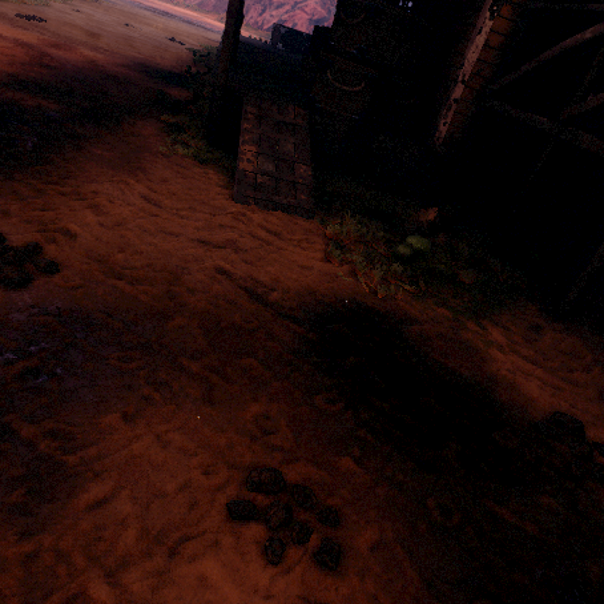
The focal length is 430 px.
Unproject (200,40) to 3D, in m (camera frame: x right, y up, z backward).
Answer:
(-4.94, 12.82, -20.78)

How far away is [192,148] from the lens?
6.74 meters

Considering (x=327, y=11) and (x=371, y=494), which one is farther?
(x=327, y=11)

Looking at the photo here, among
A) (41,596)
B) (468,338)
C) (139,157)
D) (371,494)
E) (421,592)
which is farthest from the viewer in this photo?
(139,157)

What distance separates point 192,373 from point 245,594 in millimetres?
1375

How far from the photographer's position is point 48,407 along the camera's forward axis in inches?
96.9

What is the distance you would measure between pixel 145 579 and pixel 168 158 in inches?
218

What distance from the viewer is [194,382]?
2.87 meters

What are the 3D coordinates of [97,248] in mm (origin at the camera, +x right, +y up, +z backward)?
(-1796, 482, -3845)

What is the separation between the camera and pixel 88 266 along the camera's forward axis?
3.56 m

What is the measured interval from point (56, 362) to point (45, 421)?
1.49 ft

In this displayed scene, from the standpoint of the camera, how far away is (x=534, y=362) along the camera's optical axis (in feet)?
13.9

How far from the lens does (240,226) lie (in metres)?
4.96

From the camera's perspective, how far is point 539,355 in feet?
14.1

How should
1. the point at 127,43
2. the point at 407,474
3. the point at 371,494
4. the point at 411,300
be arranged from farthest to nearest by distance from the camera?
the point at 127,43
the point at 411,300
the point at 407,474
the point at 371,494

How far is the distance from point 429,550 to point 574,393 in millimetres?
2545

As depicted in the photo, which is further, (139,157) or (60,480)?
(139,157)

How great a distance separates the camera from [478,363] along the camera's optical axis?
3938 millimetres

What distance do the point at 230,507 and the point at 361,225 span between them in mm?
4427

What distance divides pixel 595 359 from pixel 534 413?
5.67 ft

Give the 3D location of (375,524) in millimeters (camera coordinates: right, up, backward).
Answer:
(410, -1220, -2352)

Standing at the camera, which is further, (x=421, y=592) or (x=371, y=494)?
(x=371, y=494)

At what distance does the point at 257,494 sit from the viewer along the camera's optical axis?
2339 mm
